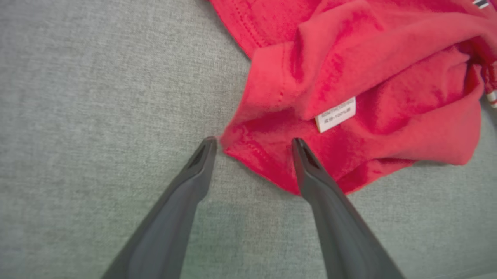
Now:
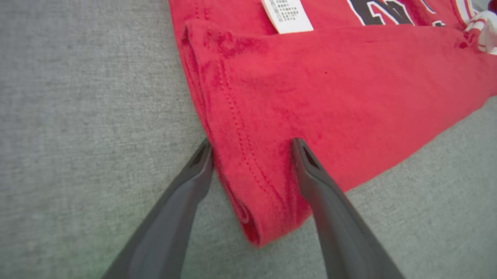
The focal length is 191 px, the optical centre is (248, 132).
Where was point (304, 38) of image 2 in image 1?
out of view
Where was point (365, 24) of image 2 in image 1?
out of view
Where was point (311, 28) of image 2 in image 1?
out of view
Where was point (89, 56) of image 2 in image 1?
out of view
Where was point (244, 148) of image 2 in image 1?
moved
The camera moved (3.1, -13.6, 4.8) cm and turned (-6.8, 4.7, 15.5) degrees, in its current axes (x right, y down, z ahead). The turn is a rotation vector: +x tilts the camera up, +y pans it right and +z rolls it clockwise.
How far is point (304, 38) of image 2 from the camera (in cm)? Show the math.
Match in image 1: out of view, so can't triangulate
Depth ≈ 11.9 cm
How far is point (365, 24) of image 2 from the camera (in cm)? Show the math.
Match in image 1: out of view, so can't triangulate
Depth ≈ 14.6 cm
